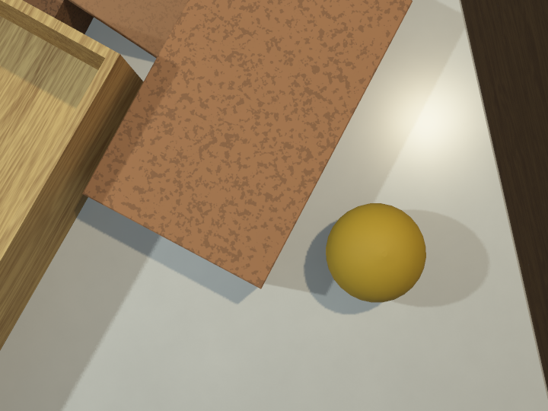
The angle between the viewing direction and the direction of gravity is 3°.
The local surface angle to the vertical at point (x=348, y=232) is 41°.
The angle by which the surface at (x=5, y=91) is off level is 0°.
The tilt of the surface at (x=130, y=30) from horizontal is 40°.
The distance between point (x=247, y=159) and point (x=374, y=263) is 10.6 cm.
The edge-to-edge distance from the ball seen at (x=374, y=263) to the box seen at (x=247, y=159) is 2.4 cm.
